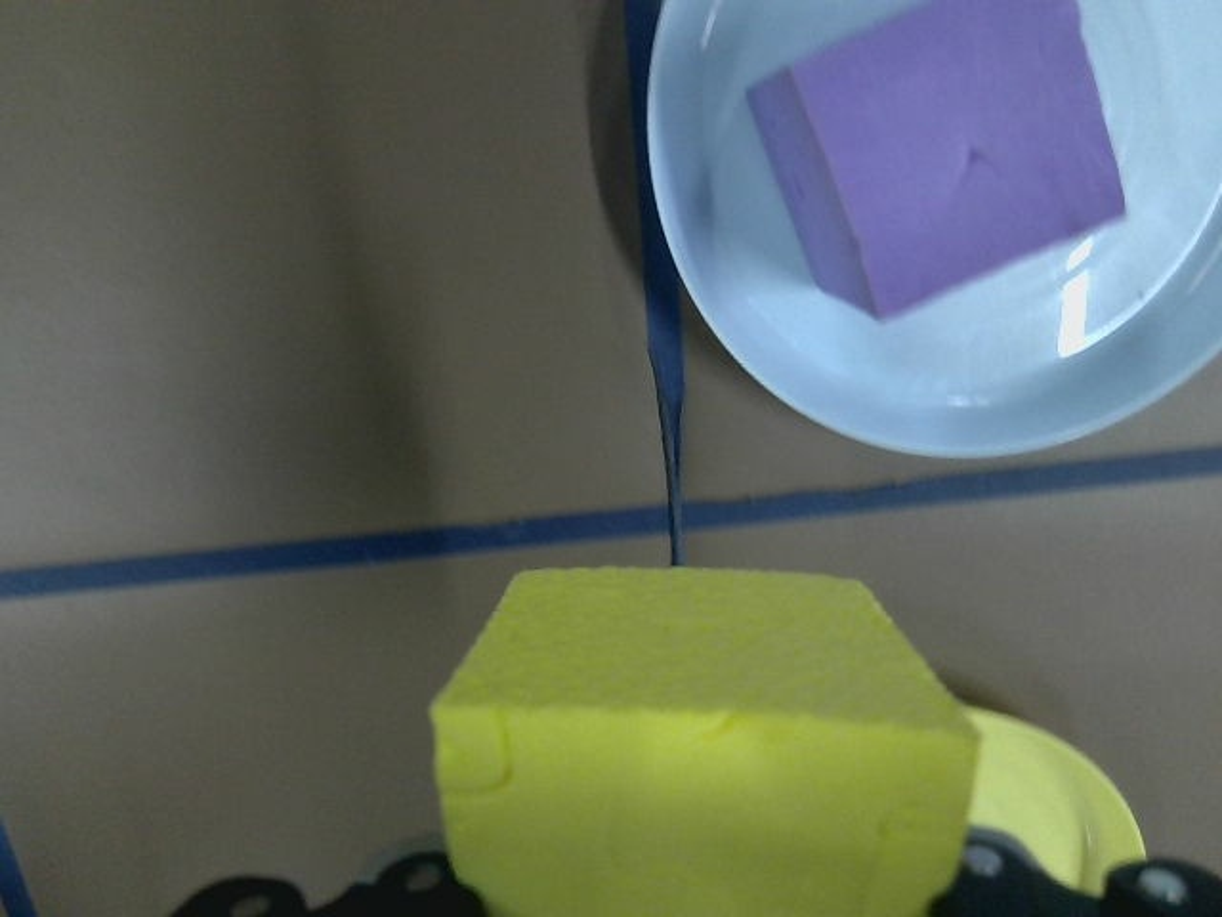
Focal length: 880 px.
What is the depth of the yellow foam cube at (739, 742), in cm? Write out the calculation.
Real size ≈ 6.3 cm
Opposite edges: (434, 742), (978, 742)
Size in pixels = 978 - 434 = 544 px
Distance from the camera = focal length · real size / size in pixels = 880 · 6.3 / 544 = 10.2 cm
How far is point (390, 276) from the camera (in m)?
0.255
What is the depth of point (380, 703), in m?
0.296
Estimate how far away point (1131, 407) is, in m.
0.261
